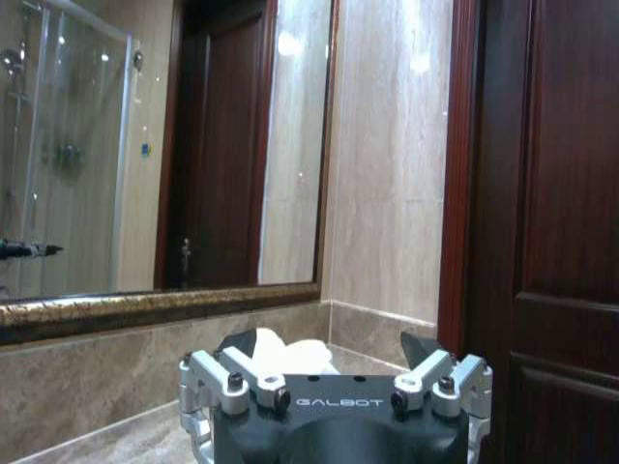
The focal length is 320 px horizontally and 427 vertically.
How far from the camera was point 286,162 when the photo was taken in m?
1.284

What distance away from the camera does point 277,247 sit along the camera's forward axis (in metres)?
1.271

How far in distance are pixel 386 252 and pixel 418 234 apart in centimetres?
11.2

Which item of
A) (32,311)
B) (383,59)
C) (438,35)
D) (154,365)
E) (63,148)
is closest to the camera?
(32,311)

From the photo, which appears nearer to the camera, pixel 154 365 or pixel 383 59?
pixel 154 365

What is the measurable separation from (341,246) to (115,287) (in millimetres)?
1513

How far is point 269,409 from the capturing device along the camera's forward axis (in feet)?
0.398

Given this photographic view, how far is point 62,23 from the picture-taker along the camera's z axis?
1.850 meters

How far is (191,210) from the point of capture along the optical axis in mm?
1718

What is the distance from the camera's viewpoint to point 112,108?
1978mm

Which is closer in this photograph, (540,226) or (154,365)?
(154,365)

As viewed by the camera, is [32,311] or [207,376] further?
[32,311]

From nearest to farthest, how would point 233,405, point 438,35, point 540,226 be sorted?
point 233,405, point 540,226, point 438,35

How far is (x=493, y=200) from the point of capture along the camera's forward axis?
965mm

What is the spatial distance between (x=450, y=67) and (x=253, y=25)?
1010 mm

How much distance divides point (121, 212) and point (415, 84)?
175.9cm

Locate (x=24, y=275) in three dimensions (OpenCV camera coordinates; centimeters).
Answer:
(-159.6, 17.9, 170.4)

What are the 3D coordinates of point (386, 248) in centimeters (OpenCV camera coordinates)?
(23.3, 3.9, 104.1)

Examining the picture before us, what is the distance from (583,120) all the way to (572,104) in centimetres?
4.4

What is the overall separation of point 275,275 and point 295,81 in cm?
60.2

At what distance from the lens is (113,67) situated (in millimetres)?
2000

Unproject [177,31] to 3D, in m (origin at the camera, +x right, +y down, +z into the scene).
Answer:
(-0.756, -0.824, 1.707)

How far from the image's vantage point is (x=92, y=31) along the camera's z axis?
76.41 inches
